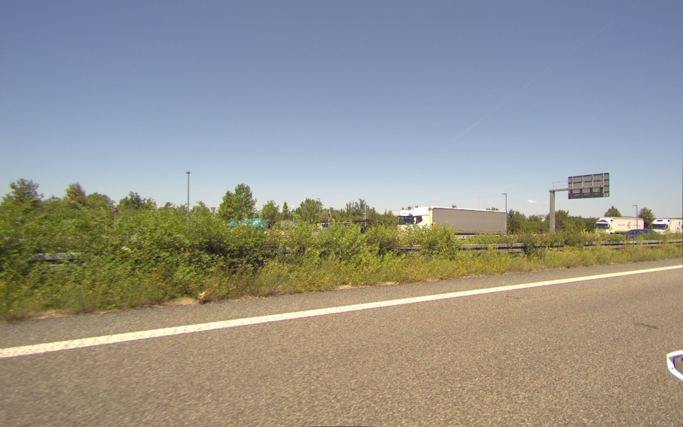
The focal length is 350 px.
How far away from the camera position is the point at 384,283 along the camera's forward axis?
7761mm

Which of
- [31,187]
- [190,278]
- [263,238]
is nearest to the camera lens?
[190,278]

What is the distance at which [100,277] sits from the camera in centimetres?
587

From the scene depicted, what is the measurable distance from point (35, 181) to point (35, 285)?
42818 millimetres

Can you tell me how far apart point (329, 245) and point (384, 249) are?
1.68m

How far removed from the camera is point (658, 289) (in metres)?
7.80

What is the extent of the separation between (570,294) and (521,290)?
2.86 feet

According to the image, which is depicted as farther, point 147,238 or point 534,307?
point 147,238

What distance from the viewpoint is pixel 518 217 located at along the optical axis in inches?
2721

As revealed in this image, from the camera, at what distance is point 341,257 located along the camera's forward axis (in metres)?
8.55

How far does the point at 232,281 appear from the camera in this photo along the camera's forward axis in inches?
258

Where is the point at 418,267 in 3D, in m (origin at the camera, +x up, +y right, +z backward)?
(-1.24, 1.85, -8.77)

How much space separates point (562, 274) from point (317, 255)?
6933 millimetres

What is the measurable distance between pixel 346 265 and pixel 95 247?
4.91 meters

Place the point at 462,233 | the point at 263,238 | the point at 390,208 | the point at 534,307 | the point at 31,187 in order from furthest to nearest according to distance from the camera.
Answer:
the point at 390,208 → the point at 31,187 → the point at 462,233 → the point at 263,238 → the point at 534,307

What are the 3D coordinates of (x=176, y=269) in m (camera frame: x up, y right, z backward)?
(-0.97, -3.18, -6.65)

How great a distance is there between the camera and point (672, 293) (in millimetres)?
7405

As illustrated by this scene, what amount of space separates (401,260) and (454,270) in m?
1.43

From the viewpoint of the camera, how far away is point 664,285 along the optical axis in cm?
838

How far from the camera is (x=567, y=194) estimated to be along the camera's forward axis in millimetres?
48342

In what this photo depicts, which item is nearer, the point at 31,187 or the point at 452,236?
the point at 452,236

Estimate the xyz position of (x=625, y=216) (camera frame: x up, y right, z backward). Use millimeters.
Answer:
(-149, 62044, -77198)

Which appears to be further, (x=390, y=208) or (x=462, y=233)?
(x=390, y=208)
